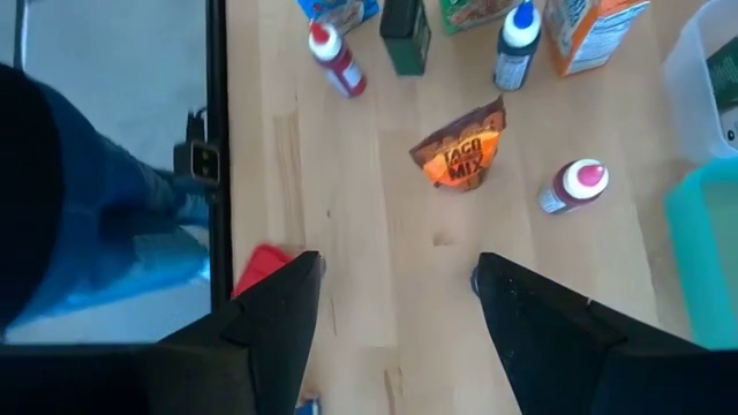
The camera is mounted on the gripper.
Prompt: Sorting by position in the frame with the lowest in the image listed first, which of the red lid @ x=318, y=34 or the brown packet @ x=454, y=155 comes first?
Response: the brown packet

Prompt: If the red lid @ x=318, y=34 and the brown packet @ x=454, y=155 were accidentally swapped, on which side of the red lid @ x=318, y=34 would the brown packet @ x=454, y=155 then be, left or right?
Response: left

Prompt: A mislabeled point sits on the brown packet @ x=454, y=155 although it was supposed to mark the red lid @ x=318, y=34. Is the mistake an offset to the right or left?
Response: right

